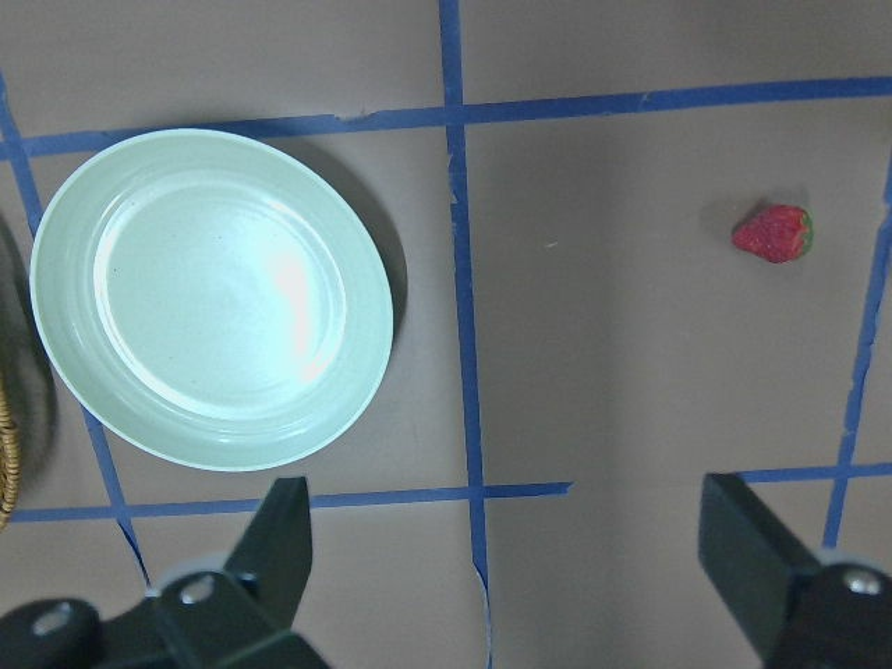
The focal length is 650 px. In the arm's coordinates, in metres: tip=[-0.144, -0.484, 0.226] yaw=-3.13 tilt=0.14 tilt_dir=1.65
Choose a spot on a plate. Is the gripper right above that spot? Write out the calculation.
Plate: at (212, 291)
Spot straight below the gripper: (480, 266)
Gap right in the picture: about -0.153 m
Gap up in the picture: about -0.010 m
Picture right, in the arm's axes = (cos(yaw), sin(yaw)) = (cos(-3.13), sin(-3.13)) = (-1.000, -0.012)
Picture up, in the arm's axes = (-sin(yaw), cos(yaw)) = (0.012, -1.000)
Move = gap right * picture right + gap up * picture up = -0.153 * (-1.000, -0.012) + (-0.010) * (0.012, -1.000) = (0.153, 0.012) m
Target = tip + move = (-0.144, -0.484) + (0.153, 0.012) = (0.009, -0.472) m
Distance to move = sqrt(0.153^2 + 0.012^2) = 0.153 m
Lined up (within 0.02 m)? 0.153 >= 0.02, so no
